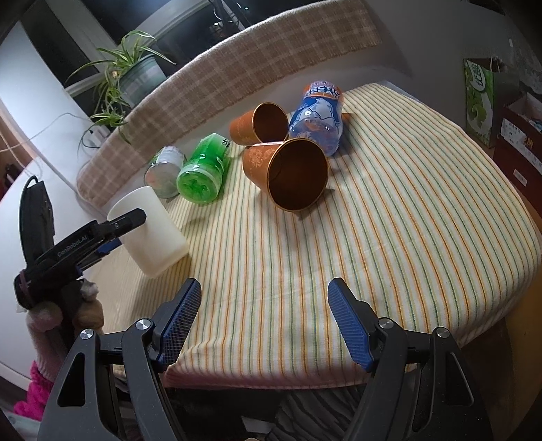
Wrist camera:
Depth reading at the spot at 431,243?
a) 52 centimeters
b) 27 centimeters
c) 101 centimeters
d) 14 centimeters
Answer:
d
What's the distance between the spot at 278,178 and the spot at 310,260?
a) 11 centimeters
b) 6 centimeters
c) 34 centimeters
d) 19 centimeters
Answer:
a
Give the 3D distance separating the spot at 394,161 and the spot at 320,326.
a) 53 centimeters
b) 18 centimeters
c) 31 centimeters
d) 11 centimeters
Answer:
b
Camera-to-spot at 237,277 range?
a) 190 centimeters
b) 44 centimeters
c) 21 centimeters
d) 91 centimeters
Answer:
c
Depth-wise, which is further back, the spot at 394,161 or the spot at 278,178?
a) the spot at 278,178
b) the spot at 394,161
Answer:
a
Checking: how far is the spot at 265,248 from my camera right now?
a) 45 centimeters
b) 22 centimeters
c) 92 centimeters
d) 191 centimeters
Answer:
b
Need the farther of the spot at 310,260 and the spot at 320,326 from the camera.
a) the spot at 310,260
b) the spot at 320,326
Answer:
a
